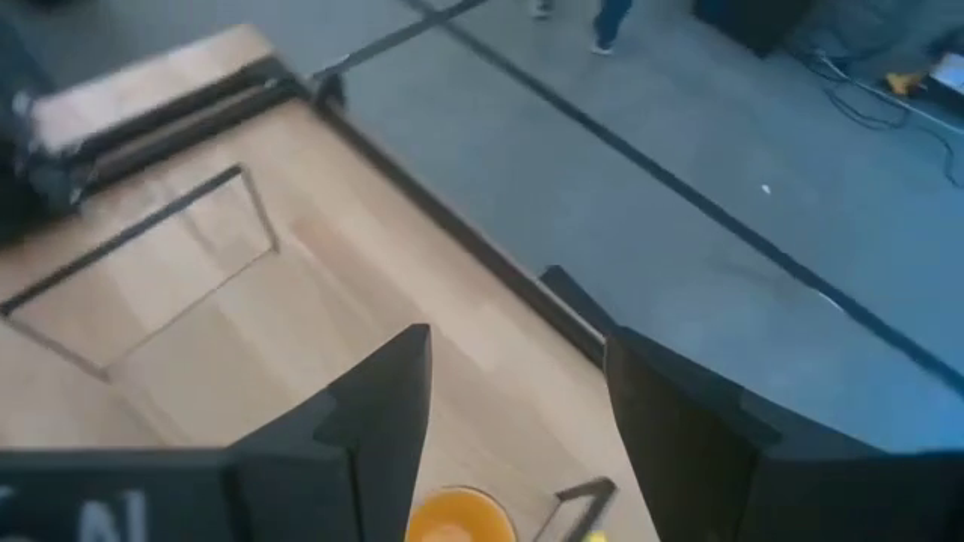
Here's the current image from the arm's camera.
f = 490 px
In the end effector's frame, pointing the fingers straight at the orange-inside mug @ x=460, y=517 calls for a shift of 2.8 cm to the left and 26.7 cm down.
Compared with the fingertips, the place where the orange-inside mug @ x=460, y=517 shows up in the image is lower.
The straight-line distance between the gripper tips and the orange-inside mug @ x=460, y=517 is 33.6 cm.
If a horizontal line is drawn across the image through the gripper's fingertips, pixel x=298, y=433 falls below it.
